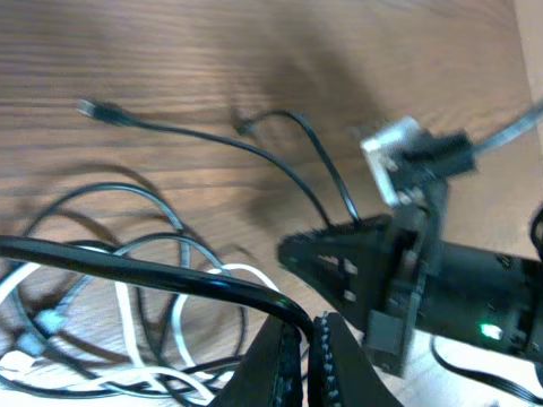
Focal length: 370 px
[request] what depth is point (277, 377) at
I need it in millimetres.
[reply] 64 millimetres
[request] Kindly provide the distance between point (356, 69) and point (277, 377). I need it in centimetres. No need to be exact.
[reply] 40 centimetres
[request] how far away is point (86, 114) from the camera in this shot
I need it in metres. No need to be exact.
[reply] 0.25 metres
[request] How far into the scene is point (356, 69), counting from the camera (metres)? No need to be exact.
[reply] 0.41 metres
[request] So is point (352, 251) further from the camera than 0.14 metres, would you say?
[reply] yes
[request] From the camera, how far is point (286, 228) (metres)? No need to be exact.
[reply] 0.33 metres
